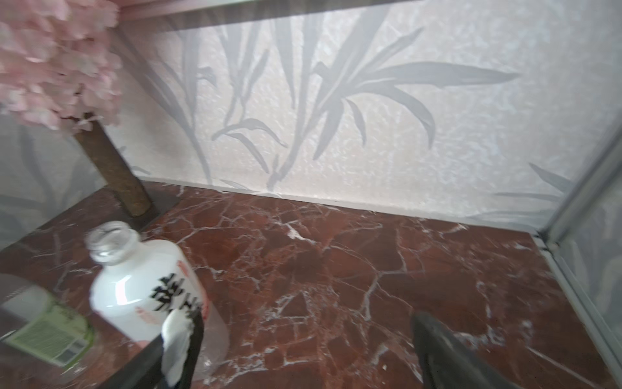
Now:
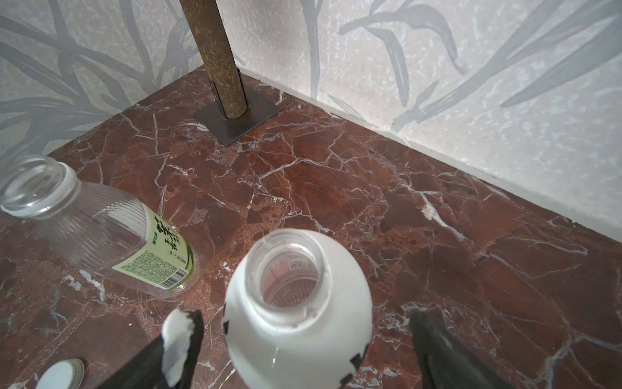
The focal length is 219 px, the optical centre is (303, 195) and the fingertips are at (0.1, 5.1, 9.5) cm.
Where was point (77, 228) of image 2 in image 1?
out of view
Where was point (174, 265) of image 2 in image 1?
[71, 334]
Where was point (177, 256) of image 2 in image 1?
[74, 326]
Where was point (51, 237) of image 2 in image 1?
out of view
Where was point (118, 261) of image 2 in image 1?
[11, 333]
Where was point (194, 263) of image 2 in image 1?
[96, 339]
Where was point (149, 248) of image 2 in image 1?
[43, 317]
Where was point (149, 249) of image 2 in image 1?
[44, 318]
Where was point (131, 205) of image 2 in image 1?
[25, 291]
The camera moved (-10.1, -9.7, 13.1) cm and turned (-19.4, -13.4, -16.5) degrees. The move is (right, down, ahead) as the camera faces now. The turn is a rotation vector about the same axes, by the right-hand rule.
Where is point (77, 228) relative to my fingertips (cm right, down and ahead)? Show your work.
In image 1: out of view, so can't triangulate
Estimated depth ~ 16.3 cm
Right of the camera ~ -16.9 cm
Down from the camera ~ 2.3 cm
Offset = (right, down, depth) - fingertips = (-16.9, 2.3, 16.3) - (0.1, 5.1, 9.5) = (-17.0, -2.8, 6.8) cm
Would closing now pinch that exact spot? no
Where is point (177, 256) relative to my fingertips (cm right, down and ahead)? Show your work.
In image 1: (74, 326)
Lens distortion: small, but non-square pixels can throw off triangulation
Estimated depth ~ 24.4 cm
Right of the camera ~ -14.1 cm
Down from the camera ~ 6.3 cm
Offset = (right, down, depth) - fingertips = (-14.1, 6.3, 24.4) - (0.1, 5.1, 9.5) = (-14.2, 1.2, 14.9) cm
Would closing now pinch that exact spot? no
